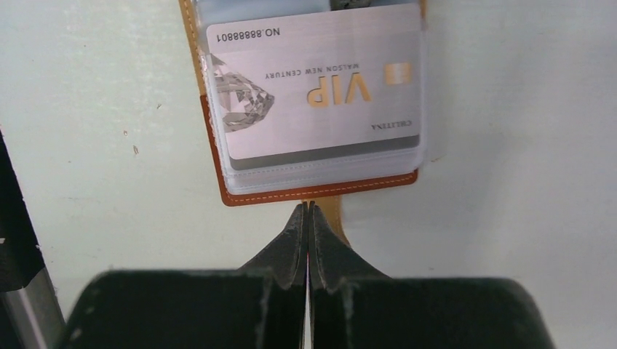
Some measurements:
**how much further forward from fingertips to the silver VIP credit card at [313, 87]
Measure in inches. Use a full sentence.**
In the pointing direction, the distance still to close between the jaws and the silver VIP credit card at [313, 87] is 1.1 inches.

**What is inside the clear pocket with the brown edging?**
a pale VIP card

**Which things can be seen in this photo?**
VIP card, clear holder with brown stitched edging, tan strip, black gripper, dark object at left, white surface

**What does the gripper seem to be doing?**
It seems to be reaching towards a card in a holder, perhaps to pick it up or move it.

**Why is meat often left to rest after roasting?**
Resting helps the meat hold on to its juices when it is cut.

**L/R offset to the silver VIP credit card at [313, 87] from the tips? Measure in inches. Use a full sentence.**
Laterally, the silver VIP credit card at [313, 87] lies away from the gripper tips by 0.1 inches right.

